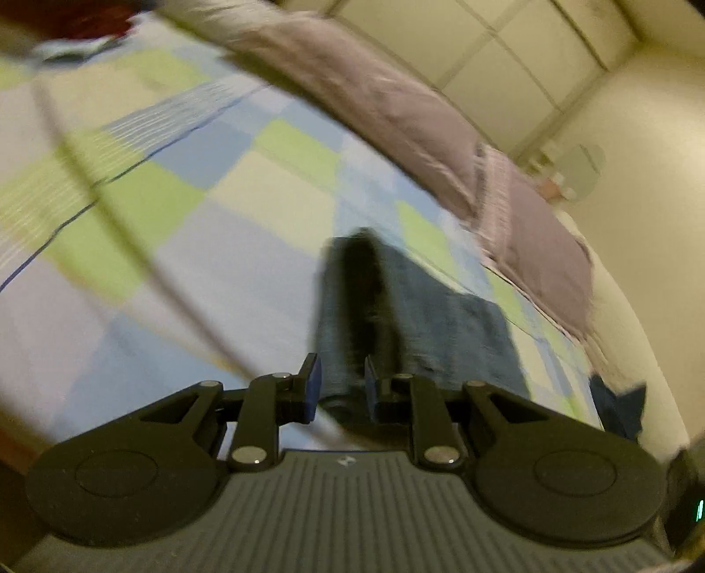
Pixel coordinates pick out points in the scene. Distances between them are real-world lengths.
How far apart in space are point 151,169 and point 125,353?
0.19 m

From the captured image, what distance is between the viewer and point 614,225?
1.32 meters

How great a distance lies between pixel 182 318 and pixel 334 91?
651 millimetres

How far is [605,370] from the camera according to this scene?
3.018 feet

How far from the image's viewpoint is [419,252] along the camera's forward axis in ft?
1.80

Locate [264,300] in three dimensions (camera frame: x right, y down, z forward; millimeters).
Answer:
(-63, 16, 256)

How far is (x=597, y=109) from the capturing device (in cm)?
166.6

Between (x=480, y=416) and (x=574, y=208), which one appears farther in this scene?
(x=574, y=208)

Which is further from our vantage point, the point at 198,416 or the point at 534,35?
the point at 534,35

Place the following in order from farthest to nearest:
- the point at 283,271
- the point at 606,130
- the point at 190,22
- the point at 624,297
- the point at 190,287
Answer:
the point at 606,130, the point at 624,297, the point at 190,22, the point at 283,271, the point at 190,287

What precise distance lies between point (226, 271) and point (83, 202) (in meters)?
0.13

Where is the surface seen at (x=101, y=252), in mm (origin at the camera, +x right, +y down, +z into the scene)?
(-164, -18, 177)

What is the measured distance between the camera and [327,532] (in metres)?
0.04

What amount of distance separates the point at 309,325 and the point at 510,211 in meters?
0.81

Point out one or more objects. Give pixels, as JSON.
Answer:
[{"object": "jeans", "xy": [410, 318]}]

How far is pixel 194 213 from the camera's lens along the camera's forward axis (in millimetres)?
265

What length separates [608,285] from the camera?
1.11 m

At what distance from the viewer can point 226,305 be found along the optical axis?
22.8 cm
